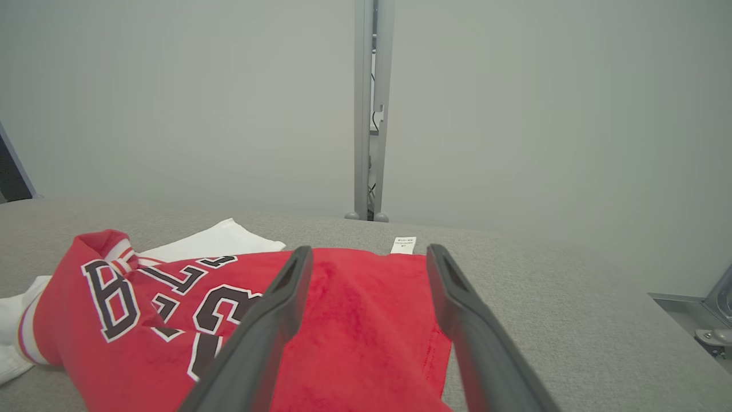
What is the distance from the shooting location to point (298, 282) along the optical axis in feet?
0.276

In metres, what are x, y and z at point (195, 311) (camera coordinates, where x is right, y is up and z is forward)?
(-0.128, -0.080, 0.211)

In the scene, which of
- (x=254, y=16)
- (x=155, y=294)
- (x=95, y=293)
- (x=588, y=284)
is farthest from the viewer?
(x=254, y=16)

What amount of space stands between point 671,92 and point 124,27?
43.53 inches

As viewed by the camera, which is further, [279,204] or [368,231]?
[279,204]

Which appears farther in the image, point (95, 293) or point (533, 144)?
point (533, 144)

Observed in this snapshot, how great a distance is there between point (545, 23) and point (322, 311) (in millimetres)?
619

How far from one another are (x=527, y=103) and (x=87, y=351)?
69.7 centimetres

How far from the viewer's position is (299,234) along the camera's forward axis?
0.368 meters

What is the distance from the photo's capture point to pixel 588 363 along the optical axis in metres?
0.209

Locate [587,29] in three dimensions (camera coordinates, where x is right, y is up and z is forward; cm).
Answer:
(40.5, 32.1, 49.0)

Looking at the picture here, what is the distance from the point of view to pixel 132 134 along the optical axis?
67.5cm

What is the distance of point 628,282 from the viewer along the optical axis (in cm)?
32.2

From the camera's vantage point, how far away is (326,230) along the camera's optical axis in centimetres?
38.8

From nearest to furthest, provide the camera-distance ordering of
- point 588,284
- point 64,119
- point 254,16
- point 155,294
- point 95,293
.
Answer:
point 95,293 < point 155,294 < point 588,284 < point 254,16 < point 64,119

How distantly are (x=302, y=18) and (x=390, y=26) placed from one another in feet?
0.571

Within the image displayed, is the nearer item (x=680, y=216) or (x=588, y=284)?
(x=588, y=284)

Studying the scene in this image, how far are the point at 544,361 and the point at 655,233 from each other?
671 mm

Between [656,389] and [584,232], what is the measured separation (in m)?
0.551

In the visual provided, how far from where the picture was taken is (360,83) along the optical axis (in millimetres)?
594

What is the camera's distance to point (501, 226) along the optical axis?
677mm

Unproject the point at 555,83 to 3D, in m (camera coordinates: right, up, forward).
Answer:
(0.372, 0.239, 0.535)

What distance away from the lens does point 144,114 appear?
0.652 meters
